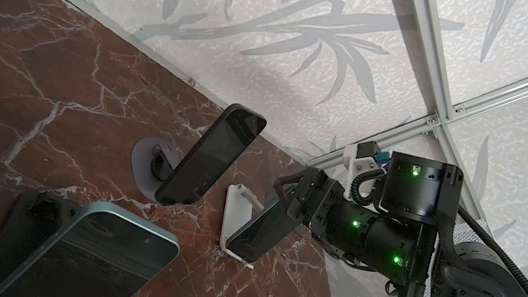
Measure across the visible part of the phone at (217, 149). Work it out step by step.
Real size: about 15.0 cm
Edge pixels: (169, 205), (251, 111)
Apparent size = sqrt((251 - 169)^2 + (205 - 111)^2) = 125 px
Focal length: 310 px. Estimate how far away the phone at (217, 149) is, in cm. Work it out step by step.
Distance from the camera = focal length * real size / apparent size = 310 * 15.0 / 125 = 37.2 cm
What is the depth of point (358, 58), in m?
0.603
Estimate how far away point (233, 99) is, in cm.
65.2
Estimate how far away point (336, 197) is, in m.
0.385
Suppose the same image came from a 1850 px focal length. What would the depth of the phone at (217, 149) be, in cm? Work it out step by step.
Distance from the camera = focal length * real size / apparent size = 1850 * 15.0 / 125 = 222.0 cm
